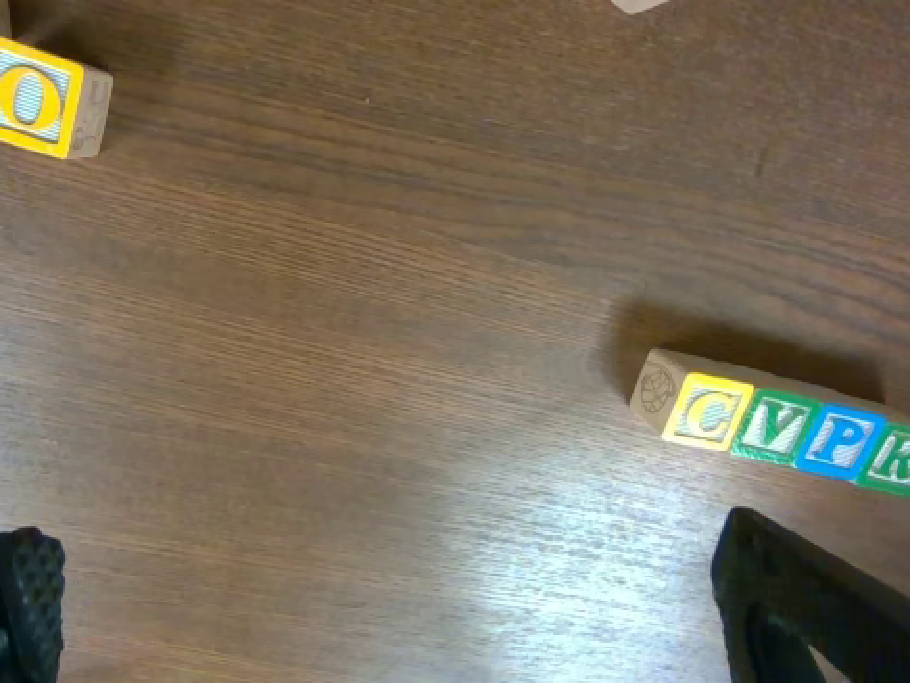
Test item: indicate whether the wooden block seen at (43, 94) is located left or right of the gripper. left
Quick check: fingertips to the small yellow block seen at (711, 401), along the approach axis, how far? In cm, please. approximately 13.9 cm
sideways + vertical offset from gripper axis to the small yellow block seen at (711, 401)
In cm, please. 13.5 cm to the right, 5.8 cm down
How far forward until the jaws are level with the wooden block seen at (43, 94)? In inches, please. approximately 5.4 in
